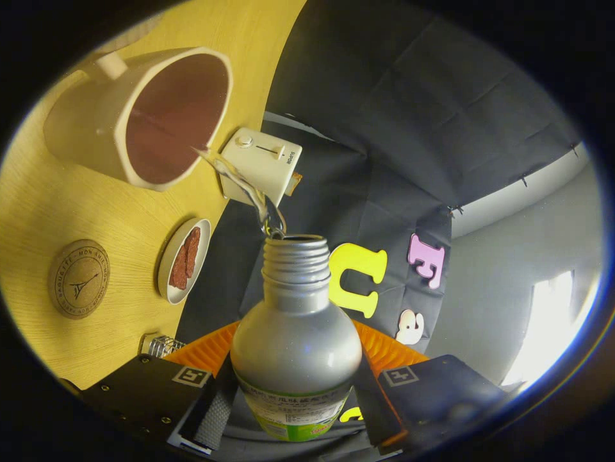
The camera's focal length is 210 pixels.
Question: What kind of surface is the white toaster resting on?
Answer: A light wooden tabletop

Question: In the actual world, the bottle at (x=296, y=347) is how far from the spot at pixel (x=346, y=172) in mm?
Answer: about 977mm

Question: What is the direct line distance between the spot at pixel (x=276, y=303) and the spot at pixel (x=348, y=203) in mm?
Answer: about 853mm

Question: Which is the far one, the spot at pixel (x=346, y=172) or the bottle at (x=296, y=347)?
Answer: the spot at pixel (x=346, y=172)

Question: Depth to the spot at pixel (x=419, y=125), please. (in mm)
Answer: about 834mm

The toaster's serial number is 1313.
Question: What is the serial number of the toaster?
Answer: The toaster's serial number is 1313.

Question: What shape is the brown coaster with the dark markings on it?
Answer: Round, like a flat disc

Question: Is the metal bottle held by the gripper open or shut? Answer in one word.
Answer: Open

